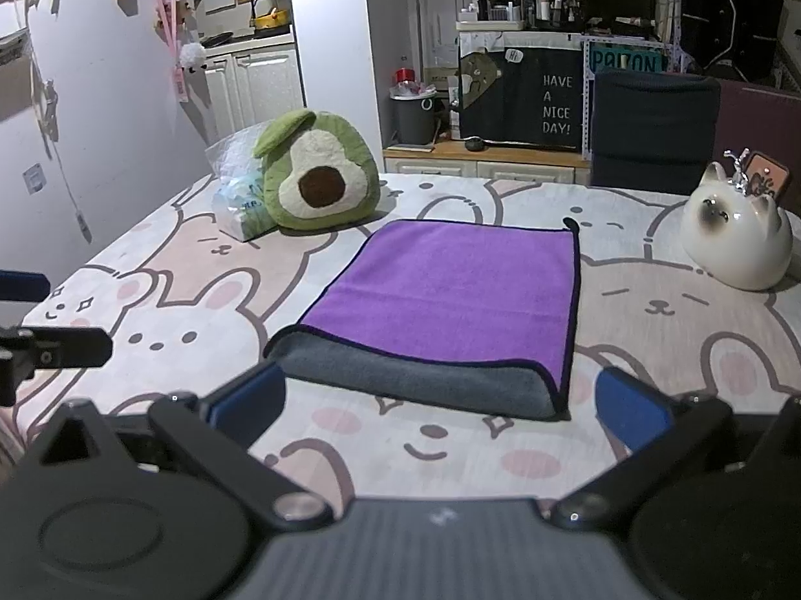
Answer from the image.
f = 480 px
In this photo, the way the white cat-shaped ceramic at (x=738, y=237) must go, left or right, to reach the plastic bag at (x=239, y=208) is left.
The horizontal direction the green avocado plush must move in the image to reach the white cat-shaped ceramic is right.
